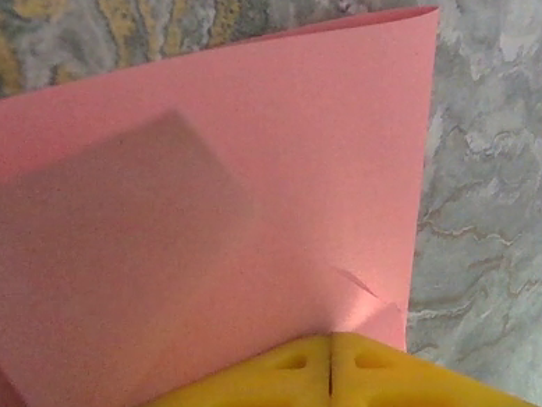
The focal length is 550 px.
Input: How much space is there between your fingertips and the paper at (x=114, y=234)?
Output: 2.0 in
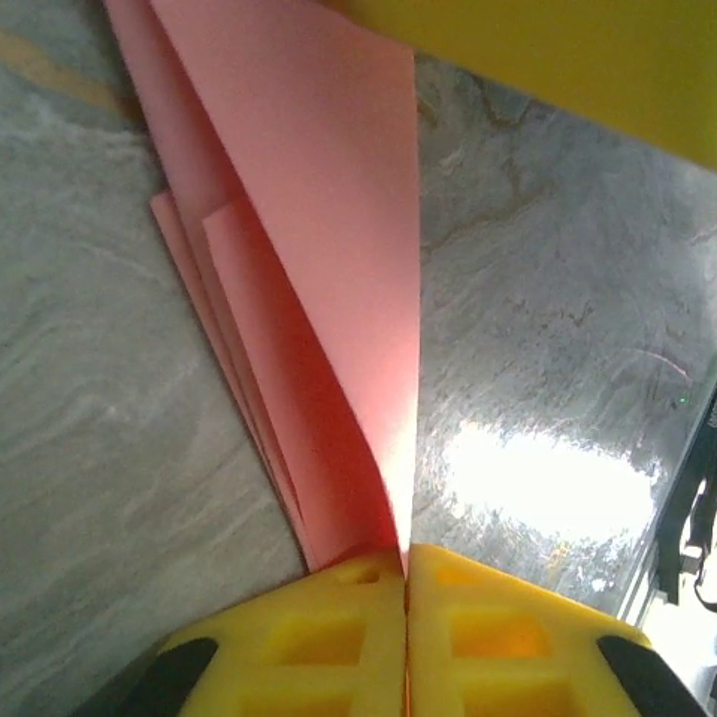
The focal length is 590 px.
Input: How much space is there between your fingertips and the paper at (x=278, y=105)?
Output: 2.8 in
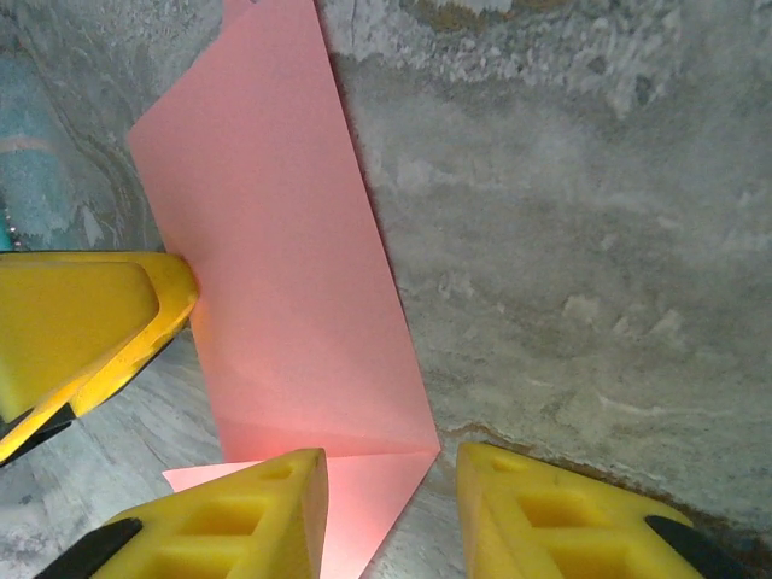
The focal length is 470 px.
Input: How much space is there between your fingertips and the paper at (x=245, y=157)?
Output: 3.2 in
